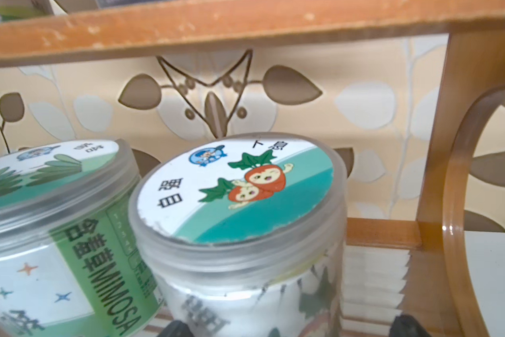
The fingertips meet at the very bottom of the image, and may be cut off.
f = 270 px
The green-labelled MIMOSA jar at x=35, y=239 lies at roughly 0.104 m from the camera.
The seed container at x=241, y=206 lies at roughly 0.091 m from the camera.
The gripper is lined up with the seed container at x=241, y=206 once it moves 0.016 m to the left and 0.040 m up.
The alignment correction needed for the green-labelled MIMOSA jar at x=35, y=239 in the gripper frame is 0.099 m to the left and 0.023 m up.
